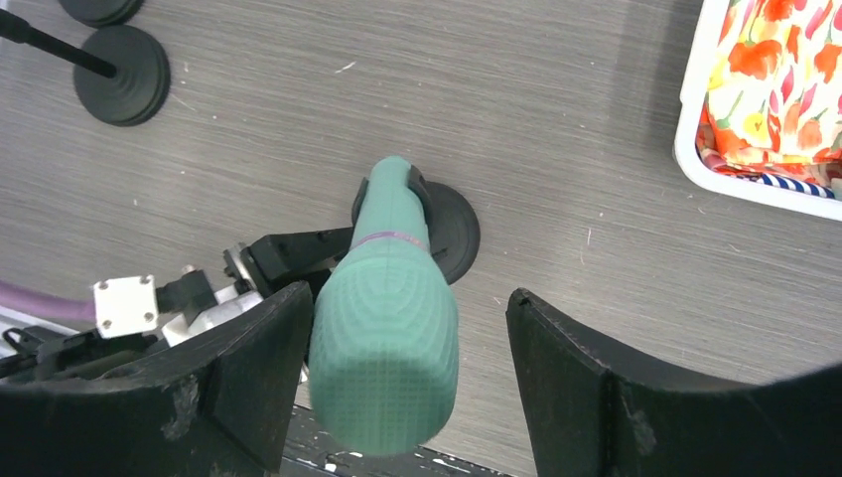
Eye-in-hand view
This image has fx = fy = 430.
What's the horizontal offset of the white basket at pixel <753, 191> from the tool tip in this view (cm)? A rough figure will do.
right 26 cm
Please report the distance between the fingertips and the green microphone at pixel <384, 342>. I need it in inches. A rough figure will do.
2 in
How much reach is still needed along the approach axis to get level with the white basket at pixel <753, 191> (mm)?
153 mm
